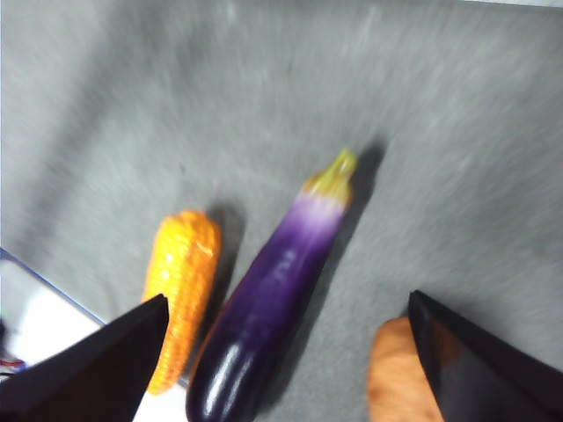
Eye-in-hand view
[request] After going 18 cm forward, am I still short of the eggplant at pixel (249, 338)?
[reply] no
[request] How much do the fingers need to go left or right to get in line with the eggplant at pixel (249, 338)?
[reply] 2.2 cm left
